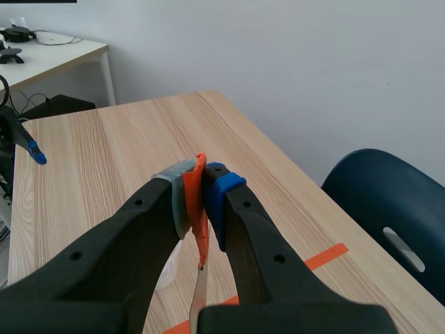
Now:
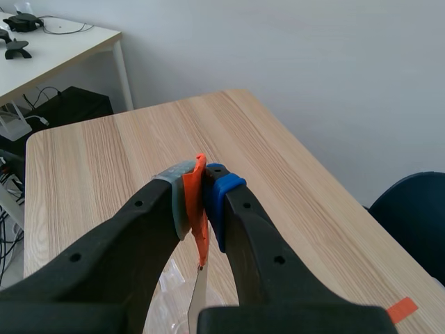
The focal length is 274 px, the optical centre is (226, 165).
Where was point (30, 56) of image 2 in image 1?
[23, 62]
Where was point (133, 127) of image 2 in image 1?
[115, 119]
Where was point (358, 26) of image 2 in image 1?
[312, 39]
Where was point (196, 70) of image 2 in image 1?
[176, 79]
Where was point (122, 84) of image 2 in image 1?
[107, 92]
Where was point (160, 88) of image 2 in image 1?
[143, 96]
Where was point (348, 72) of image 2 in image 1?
[307, 78]
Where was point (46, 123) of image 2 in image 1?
hidden
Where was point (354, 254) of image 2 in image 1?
[299, 213]
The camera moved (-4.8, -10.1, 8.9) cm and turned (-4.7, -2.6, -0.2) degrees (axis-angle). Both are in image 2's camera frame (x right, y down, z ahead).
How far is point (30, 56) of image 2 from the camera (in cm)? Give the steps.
Match in image 1: (23, 62)
Lens distortion: too large to triangulate
Estimated depth ~ 91.1 cm
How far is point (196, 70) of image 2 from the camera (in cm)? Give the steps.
Match in image 1: (176, 79)
Lens distortion: small
With the camera's turn undone = (176, 79) rotated by (4.7, 2.6, 0.2) degrees = (188, 54)
Disparity in y = 54 - 70 = -16 px
Pixels from centre = 54 - 165 = -111 px
Depth = (focal length * move down - pixels from centre * move ahead) / disparity = (274 * (-10.1) - (-111) * 8.9) / (-16) = (-2767.4 - (-987.9)) / (-16) = -1779.5 / (-16) = 111.2 cm
